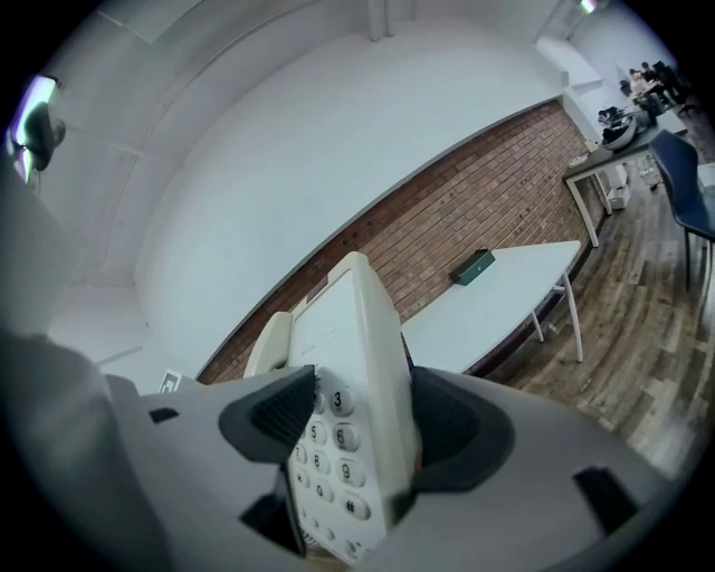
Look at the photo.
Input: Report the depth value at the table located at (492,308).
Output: 53.8 centimeters
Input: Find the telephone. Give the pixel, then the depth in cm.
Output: (351,425), 7.1 centimeters
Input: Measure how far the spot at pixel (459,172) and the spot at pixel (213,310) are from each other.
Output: 195.1 centimeters
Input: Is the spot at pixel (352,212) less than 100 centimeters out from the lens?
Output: yes
